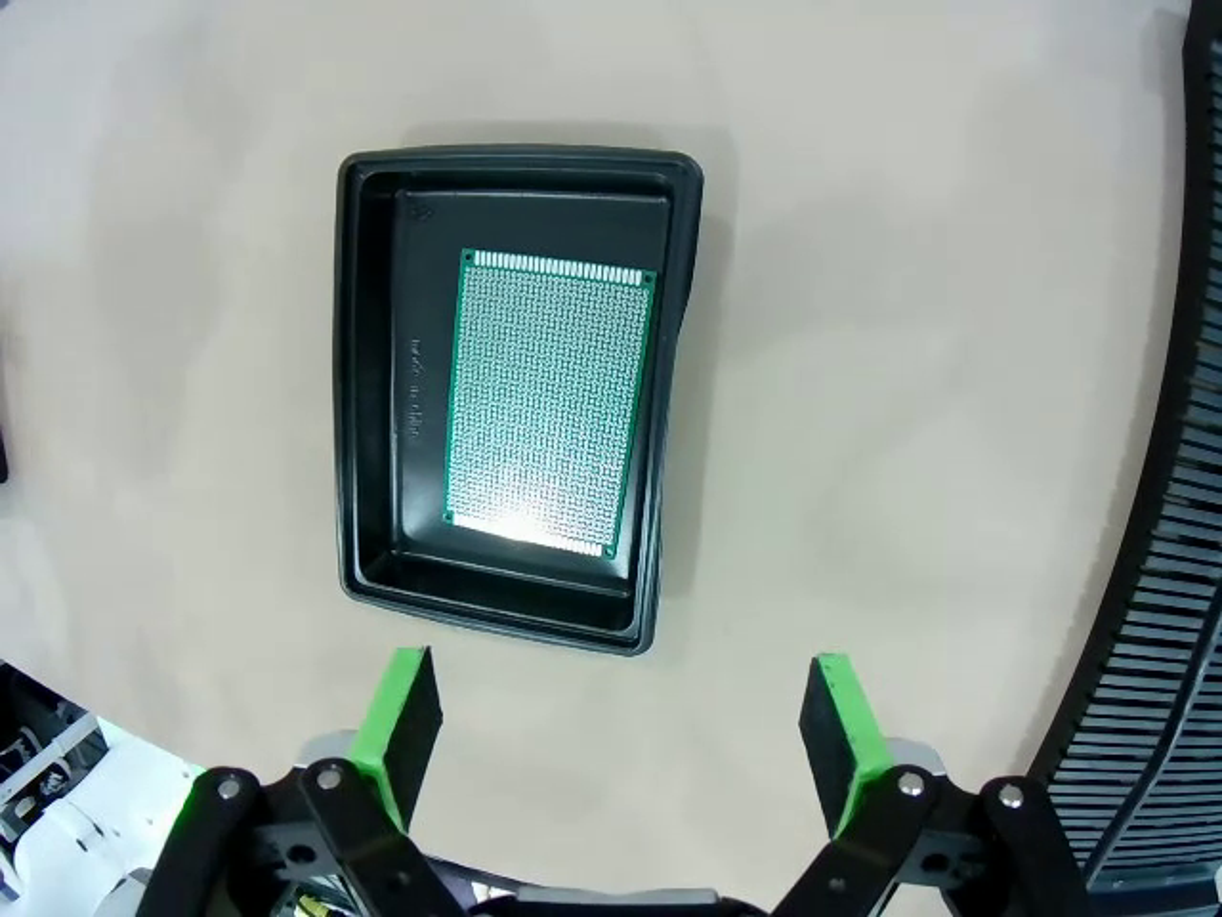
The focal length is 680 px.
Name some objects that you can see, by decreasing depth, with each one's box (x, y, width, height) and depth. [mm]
1. green perforated circuit board: [443, 250, 214, 306], 268 mm
2. black plastic tray: [334, 145, 369, 508], 263 mm

